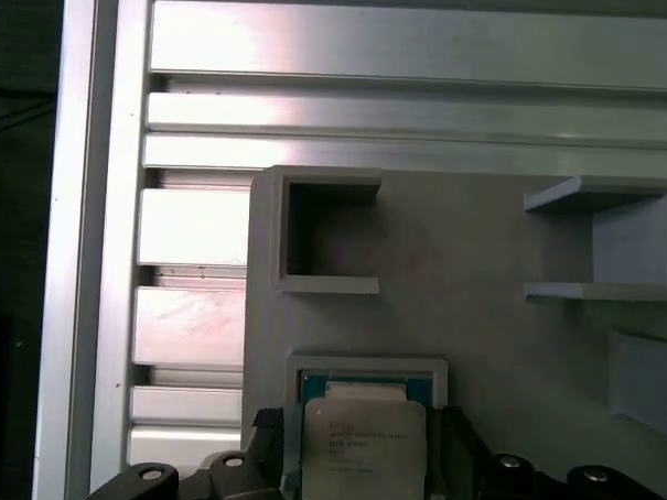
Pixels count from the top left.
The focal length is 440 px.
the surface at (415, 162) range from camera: 180 millimeters
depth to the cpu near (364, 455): 150 millimeters
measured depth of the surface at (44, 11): 1060 millimeters
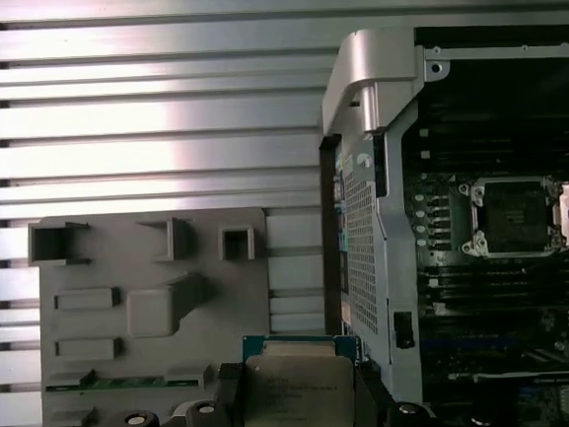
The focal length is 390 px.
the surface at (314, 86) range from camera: 394 millimeters
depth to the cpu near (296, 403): 148 millimeters
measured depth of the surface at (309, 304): 377 millimeters
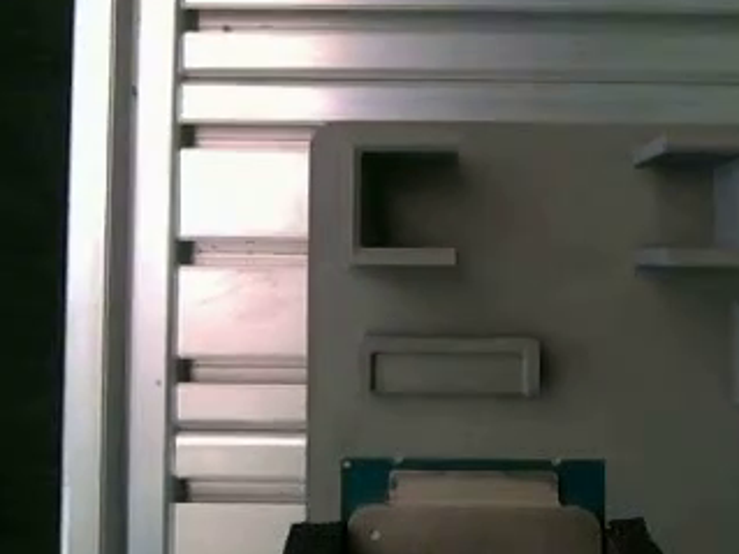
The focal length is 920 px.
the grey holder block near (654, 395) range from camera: 303 millimeters
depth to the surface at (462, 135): 305 millimeters
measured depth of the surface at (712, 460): 303 millimeters
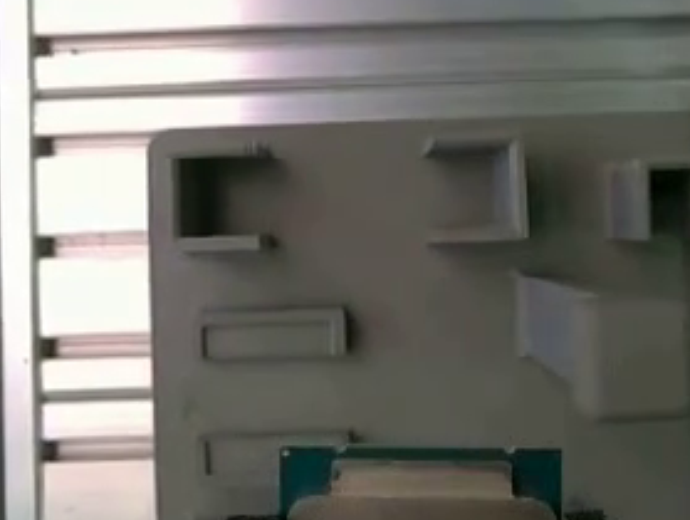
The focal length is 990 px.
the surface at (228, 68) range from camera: 387 millimeters
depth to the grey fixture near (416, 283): 382 millimeters
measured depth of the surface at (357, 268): 382 millimeters
